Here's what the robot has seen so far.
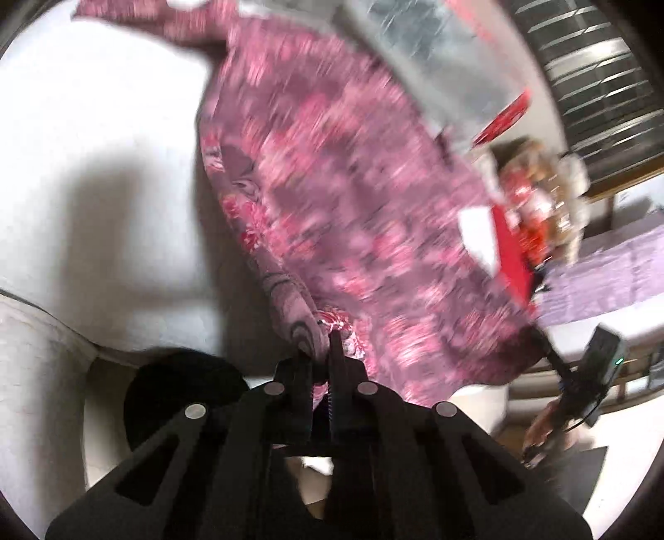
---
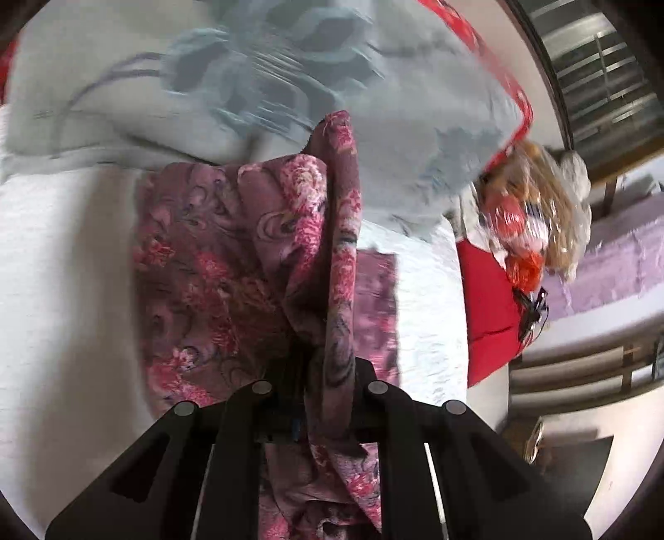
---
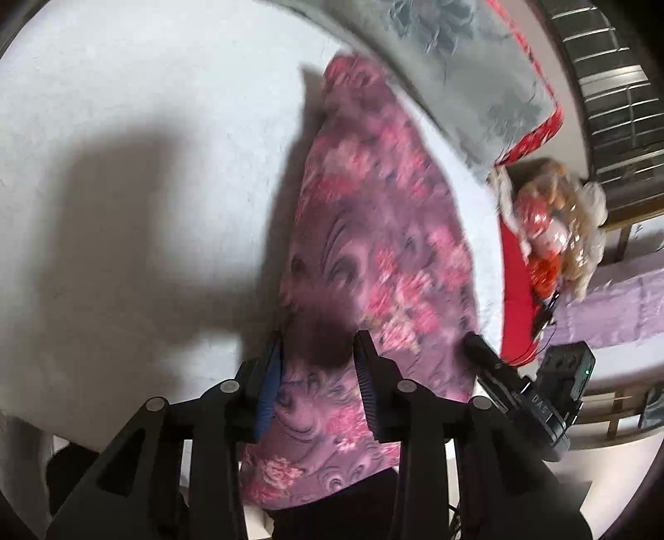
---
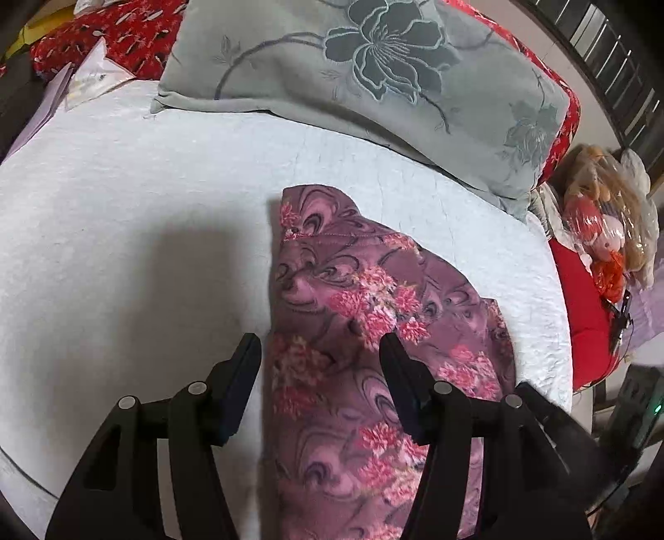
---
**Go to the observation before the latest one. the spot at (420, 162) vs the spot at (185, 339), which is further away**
spot at (420, 162)

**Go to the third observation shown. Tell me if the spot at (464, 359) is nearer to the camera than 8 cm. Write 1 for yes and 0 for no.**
0

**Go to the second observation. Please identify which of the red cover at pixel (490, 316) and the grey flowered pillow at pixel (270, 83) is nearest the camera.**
grey flowered pillow

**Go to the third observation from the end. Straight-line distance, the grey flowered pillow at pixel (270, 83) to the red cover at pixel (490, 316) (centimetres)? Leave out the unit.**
68.5

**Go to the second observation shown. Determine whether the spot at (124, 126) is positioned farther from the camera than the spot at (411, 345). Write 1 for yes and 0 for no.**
0

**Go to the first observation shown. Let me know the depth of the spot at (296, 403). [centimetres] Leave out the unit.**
6.8

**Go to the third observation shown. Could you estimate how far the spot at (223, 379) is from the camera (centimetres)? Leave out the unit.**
11.7

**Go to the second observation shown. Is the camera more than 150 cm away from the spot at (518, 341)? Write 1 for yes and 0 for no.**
0

